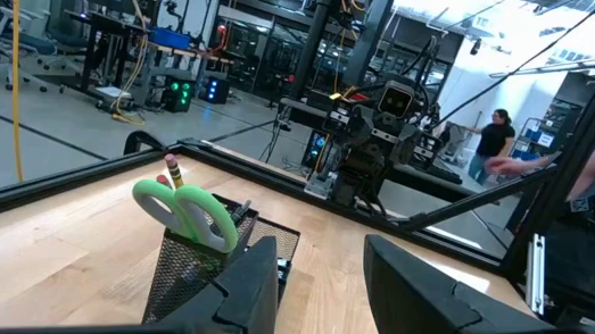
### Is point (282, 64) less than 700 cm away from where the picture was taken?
Yes

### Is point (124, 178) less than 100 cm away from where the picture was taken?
Yes

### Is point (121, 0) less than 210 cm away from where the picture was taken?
No

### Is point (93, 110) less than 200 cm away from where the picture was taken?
No

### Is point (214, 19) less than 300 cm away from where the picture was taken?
No

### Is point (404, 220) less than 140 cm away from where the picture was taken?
Yes

